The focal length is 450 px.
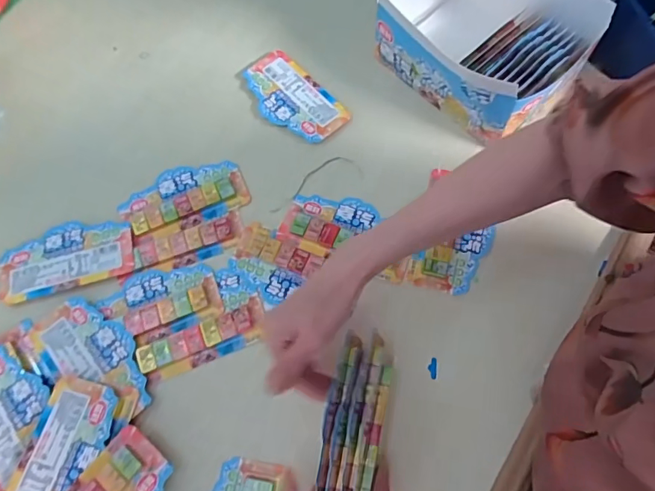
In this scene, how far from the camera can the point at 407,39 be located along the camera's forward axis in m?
0.501

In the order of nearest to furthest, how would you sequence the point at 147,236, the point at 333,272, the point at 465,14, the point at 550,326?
the point at 333,272 → the point at 550,326 → the point at 147,236 → the point at 465,14

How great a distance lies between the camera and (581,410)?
0.324 meters

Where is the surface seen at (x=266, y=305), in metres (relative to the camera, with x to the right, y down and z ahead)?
(-0.064, 0.064, 0.481)

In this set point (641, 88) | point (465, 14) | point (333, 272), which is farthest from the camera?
point (465, 14)

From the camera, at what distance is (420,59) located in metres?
0.506

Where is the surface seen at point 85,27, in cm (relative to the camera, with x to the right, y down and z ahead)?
(-34.5, -31.1, 65.1)

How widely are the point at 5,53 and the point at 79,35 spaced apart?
0.313ft

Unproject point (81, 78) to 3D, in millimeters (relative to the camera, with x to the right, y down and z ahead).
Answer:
(-323, -220, 601)

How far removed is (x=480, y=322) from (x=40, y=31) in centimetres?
70.2

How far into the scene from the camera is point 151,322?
472 mm

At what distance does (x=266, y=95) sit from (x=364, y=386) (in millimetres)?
372

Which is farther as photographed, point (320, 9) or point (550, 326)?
point (320, 9)

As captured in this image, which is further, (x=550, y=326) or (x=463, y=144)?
(x=463, y=144)

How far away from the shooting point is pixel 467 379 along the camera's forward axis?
458 mm

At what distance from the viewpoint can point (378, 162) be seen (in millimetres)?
540

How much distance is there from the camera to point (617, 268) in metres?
0.455

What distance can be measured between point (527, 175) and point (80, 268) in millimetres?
455

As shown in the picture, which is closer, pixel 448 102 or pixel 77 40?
pixel 448 102

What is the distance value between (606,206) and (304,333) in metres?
0.238

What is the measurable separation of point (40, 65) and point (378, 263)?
542 millimetres

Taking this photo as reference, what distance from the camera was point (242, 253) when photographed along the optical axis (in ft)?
1.645

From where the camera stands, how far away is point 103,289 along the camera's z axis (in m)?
0.491
